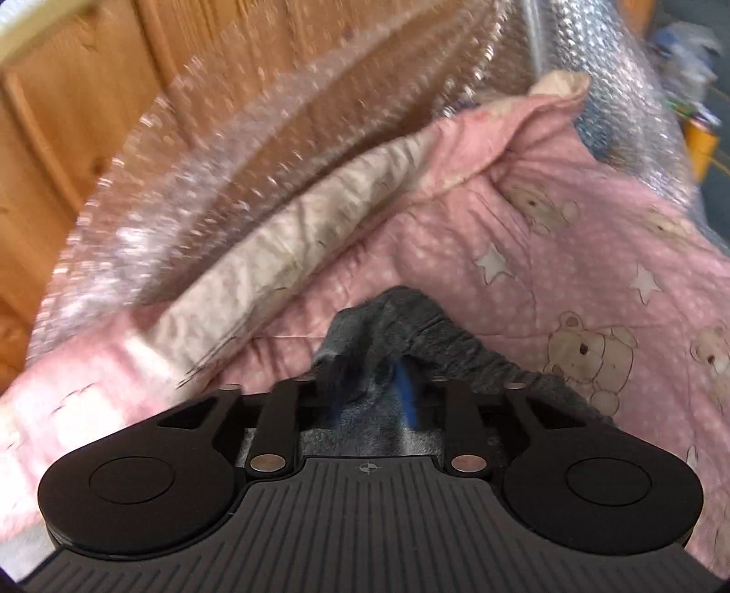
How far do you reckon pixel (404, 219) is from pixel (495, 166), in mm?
98 mm
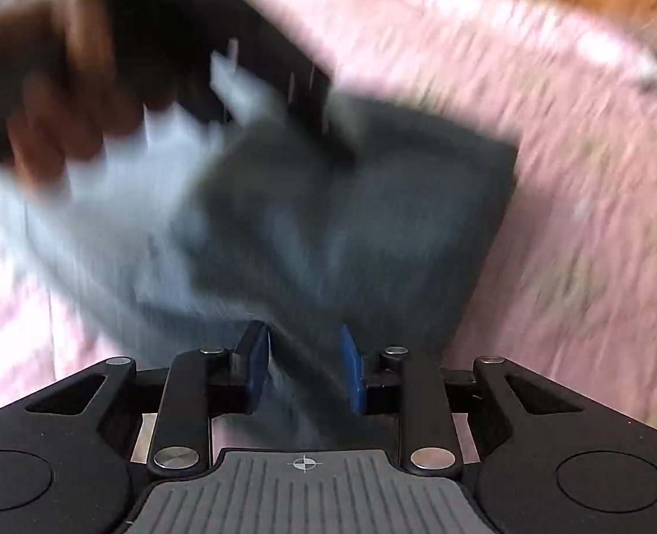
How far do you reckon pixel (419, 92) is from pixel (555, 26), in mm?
192 mm
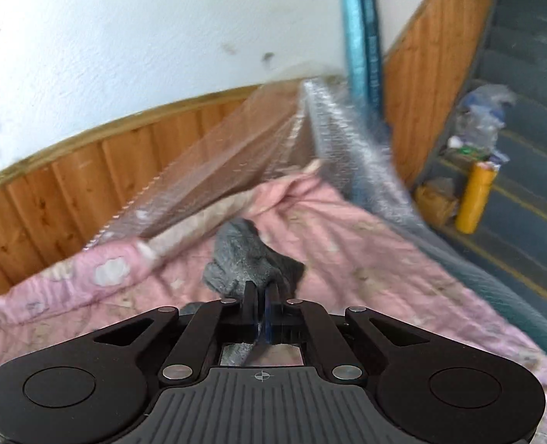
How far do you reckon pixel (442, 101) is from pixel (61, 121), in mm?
1355 mm
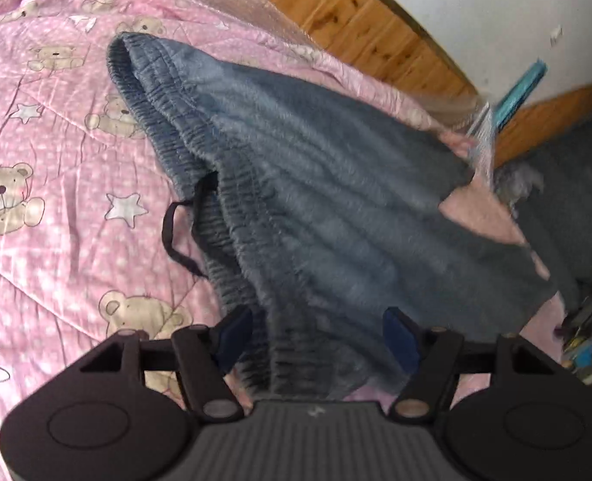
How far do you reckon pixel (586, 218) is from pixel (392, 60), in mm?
2190 mm
